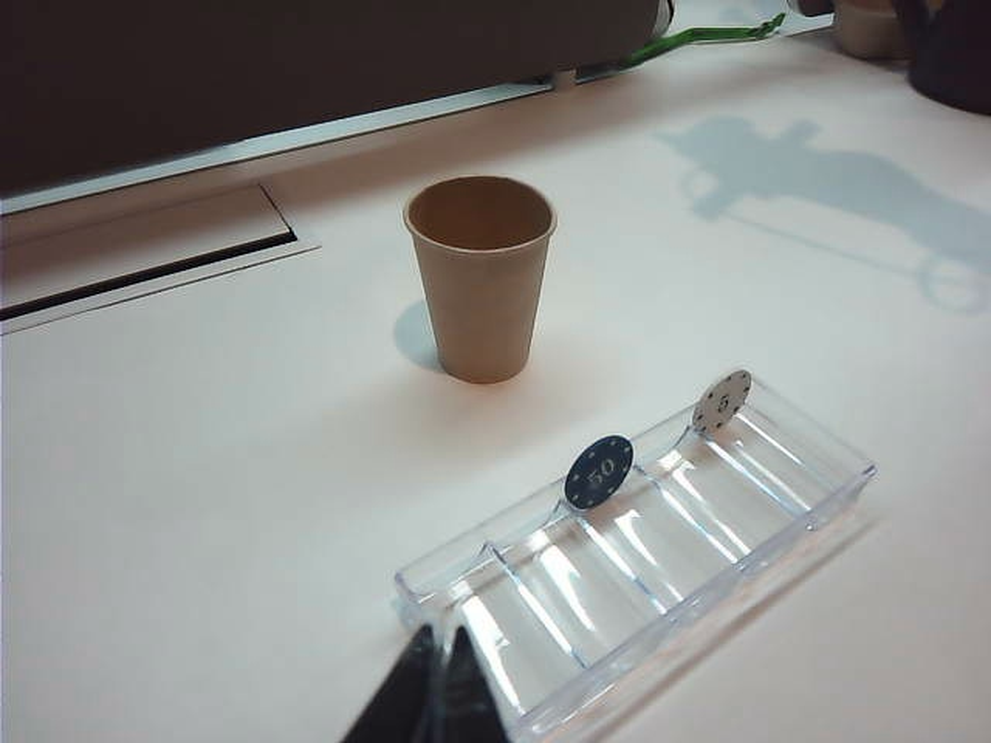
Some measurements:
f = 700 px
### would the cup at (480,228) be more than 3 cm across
Yes.

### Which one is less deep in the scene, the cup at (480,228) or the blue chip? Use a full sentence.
Between the cup at (480,228) and the blue chip, the one closer to the camera is the blue chip.

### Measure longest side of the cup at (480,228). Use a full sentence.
Tip to tip, the cup at (480,228) measures about 11 cm.

